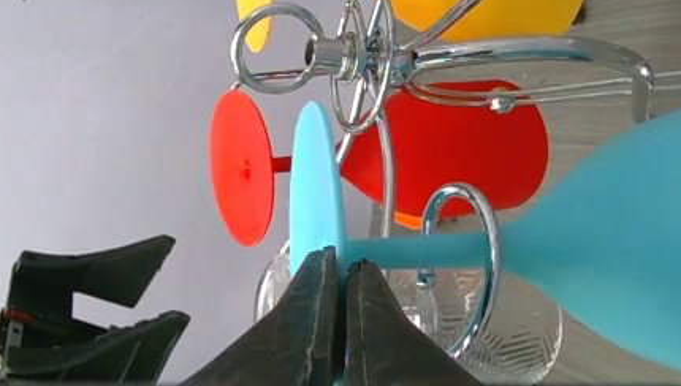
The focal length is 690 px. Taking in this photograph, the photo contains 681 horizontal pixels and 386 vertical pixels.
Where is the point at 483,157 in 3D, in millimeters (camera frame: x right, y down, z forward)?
(76, -19, 362)

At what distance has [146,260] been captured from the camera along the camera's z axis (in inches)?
22.57

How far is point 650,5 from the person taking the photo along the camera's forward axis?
526 mm

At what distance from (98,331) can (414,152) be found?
332mm

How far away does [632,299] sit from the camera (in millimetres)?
143

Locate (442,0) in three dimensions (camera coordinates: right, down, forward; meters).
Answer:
(0.050, -0.095, 0.334)

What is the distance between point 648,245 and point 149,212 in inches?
32.48

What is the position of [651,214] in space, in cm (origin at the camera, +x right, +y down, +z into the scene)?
(6.6, 0.4, 14.2)

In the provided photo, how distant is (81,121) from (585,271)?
805 millimetres

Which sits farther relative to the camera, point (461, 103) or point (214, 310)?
point (214, 310)

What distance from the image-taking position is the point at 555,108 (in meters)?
0.617

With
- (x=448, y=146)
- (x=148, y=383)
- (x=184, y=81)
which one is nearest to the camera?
(x=448, y=146)

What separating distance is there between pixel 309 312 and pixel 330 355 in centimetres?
1.3

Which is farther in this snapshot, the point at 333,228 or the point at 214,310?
the point at 214,310

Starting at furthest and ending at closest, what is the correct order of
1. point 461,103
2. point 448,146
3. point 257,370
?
point 448,146 > point 461,103 > point 257,370

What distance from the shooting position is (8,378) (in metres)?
0.485

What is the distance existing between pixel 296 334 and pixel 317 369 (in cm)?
1.2

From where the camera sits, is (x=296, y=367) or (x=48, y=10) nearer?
(x=296, y=367)

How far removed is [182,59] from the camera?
890 mm

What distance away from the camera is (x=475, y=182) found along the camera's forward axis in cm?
36.3

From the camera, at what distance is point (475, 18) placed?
344 millimetres

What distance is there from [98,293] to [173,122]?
36.8 centimetres

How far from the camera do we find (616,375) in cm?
54.7
